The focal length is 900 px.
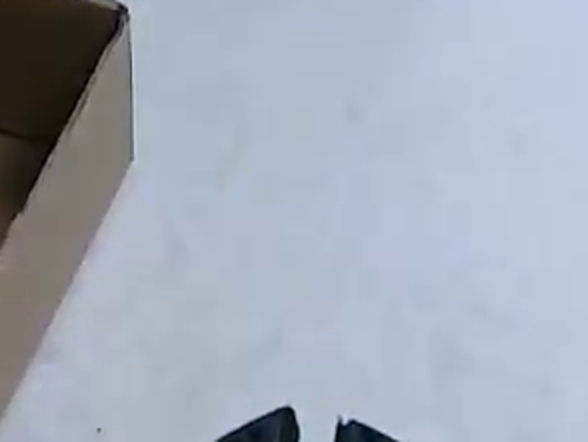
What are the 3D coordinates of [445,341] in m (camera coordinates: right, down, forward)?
(0.041, 0.033, 0.243)

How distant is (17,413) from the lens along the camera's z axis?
0.704ft

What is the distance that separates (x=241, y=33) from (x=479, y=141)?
0.091 meters

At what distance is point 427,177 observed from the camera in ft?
0.938

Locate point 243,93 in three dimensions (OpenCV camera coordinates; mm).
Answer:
(-16, -42, 301)

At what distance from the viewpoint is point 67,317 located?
9.21 inches

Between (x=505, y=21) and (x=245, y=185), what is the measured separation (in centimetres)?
14.0

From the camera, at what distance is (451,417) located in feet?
0.743

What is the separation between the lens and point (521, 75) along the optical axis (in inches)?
12.94

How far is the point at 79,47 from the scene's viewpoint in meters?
0.237

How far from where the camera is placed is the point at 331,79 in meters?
0.312

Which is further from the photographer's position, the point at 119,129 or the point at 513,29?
the point at 513,29

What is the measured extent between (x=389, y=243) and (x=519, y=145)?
0.225 feet

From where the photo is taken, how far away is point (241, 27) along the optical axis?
325mm

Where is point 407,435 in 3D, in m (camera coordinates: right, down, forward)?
(0.028, 0.054, 0.221)

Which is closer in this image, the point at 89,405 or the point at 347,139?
the point at 89,405

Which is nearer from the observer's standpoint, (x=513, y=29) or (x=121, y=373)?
(x=121, y=373)

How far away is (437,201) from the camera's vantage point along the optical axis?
0.916 ft

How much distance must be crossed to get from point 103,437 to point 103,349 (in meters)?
0.025

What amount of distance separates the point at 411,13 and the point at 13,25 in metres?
0.159

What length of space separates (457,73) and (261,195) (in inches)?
3.83
